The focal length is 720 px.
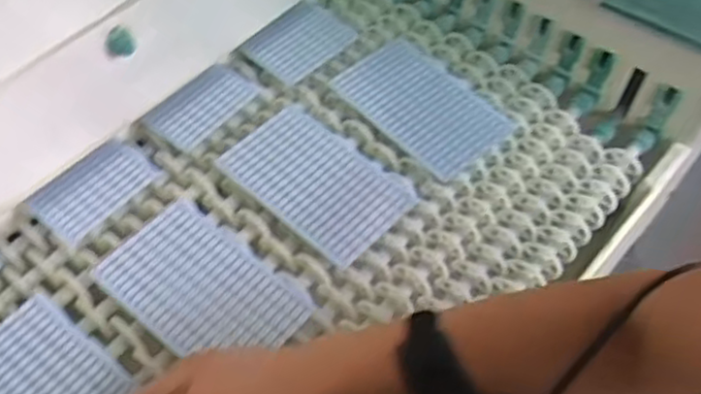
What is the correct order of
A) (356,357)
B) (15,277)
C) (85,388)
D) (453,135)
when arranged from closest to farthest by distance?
(356,357), (85,388), (15,277), (453,135)

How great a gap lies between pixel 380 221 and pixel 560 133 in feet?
0.68

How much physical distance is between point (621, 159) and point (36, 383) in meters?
0.56

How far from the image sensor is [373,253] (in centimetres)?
62.7

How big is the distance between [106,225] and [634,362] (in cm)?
45.0

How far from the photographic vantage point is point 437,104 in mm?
712

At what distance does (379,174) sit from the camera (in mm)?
670

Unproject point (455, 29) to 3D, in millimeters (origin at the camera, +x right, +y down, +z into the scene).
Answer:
(113, -181, 792)

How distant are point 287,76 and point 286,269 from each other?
220mm

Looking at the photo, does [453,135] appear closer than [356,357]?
No

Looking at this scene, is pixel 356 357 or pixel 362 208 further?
pixel 362 208

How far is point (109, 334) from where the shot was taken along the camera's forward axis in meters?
0.58

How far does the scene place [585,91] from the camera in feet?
2.44

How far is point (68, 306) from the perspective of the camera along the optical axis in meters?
0.59

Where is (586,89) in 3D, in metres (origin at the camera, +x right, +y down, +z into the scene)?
(0.239, -0.109, 0.741)

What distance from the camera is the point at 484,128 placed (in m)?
0.70

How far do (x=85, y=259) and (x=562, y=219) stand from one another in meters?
0.42

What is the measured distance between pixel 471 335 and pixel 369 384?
0.07 meters

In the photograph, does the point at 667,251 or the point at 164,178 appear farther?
the point at 667,251

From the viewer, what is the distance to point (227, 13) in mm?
744

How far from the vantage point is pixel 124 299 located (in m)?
0.58

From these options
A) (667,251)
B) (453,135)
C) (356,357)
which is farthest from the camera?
(667,251)

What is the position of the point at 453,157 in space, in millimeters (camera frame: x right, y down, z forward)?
(96, -37, 682)
